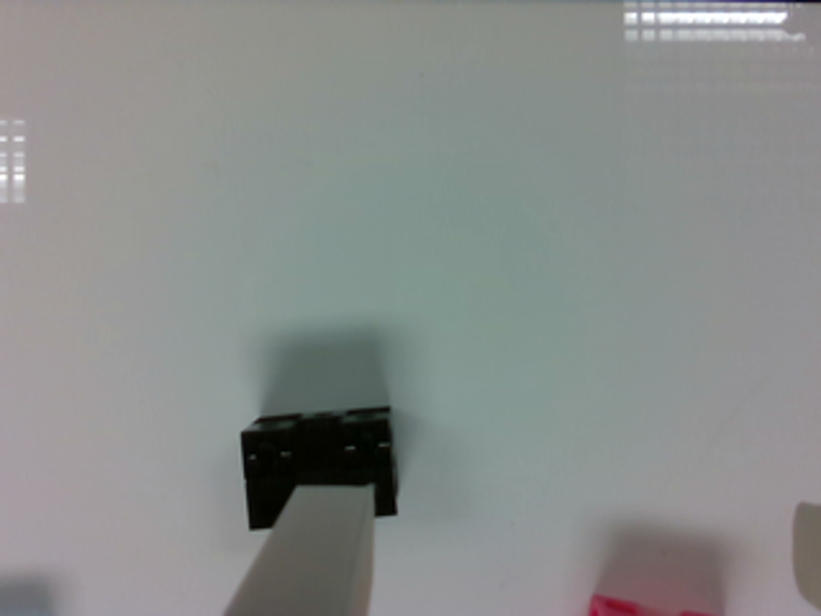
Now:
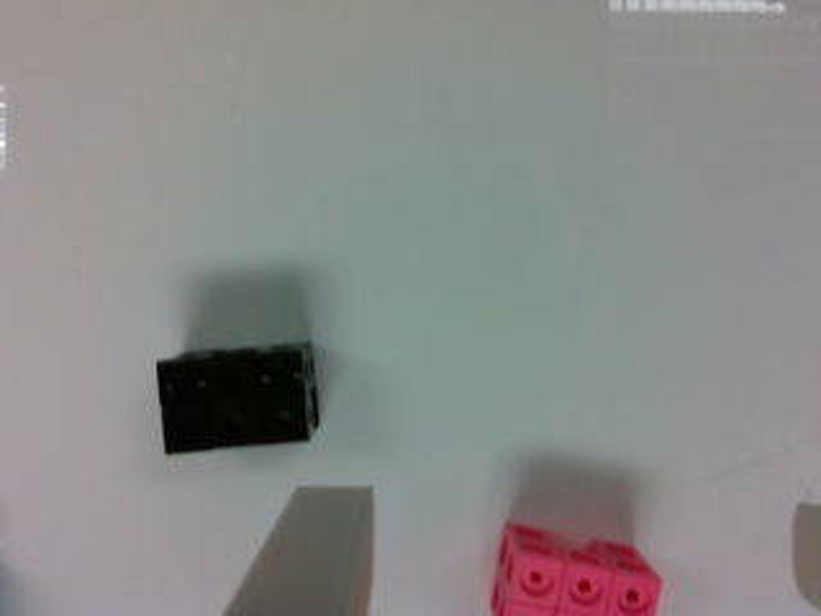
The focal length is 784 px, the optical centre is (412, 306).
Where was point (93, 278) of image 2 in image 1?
[169, 342]
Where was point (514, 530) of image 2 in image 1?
[602, 603]
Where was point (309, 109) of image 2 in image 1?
[389, 169]
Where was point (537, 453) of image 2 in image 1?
[624, 521]
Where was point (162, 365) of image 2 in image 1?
[246, 435]
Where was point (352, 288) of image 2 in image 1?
[432, 351]
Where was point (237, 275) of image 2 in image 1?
[315, 338]
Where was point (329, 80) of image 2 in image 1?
[410, 140]
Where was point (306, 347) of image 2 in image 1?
[387, 413]
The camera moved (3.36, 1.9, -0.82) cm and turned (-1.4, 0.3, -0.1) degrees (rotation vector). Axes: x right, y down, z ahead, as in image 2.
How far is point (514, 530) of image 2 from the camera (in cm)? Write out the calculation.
Same point in image 1: (602, 603)
Lens distortion: small
With the camera's turn undone = (602, 603) rotated by (1.4, -0.3, 0.1) degrees = (595, 581)
Disparity in x = 595 − 514 = 81 px
Pixels from centre = 595 − 412 = 183 px
Depth = (focal length × move right − pixels from centre × move ahead) ÷ disparity = (784 × 3.36 − 183 × (-0.82)) ÷ 81 = (2634.24 − (-150.06)) ÷ 81 = 2784.3 ÷ 81 = 34.4 cm
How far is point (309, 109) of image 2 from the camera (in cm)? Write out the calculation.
Same point in image 1: (389, 169)
Lens distortion: small
With the camera's turn undone = (389, 169) rotated by (1.4, -0.3, 0.1) degrees = (385, 149)
Disparity in x = 385 − 309 = 76 px
Pixels from centre = 385 − 412 = -27 px
Depth = (focal length × move right − pixels from centre × move ahead) ÷ disparity = (784 × 3.36 − (-27) × (-0.82)) ÷ 76 = (2634.24 − 22.14) ÷ 76 = 2612.1 ÷ 76 = 34.4 cm
